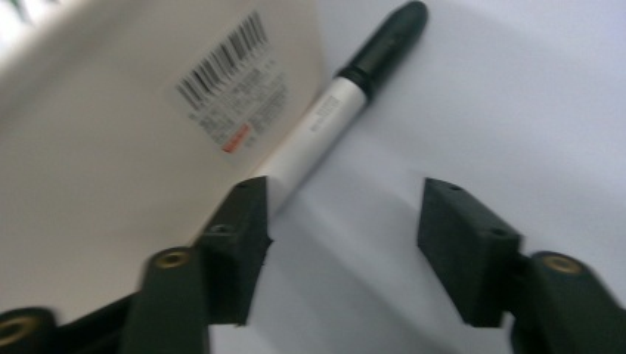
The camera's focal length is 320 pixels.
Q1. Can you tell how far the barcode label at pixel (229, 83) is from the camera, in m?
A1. 0.074 m

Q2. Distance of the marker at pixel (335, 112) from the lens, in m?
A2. 0.112 m

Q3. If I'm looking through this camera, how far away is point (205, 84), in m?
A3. 0.069 m

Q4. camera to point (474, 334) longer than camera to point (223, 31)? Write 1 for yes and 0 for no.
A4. 1

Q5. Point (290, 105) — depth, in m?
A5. 0.101 m

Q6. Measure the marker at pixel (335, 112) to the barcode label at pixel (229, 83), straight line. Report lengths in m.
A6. 0.047 m

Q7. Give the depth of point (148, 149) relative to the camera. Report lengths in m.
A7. 0.067 m

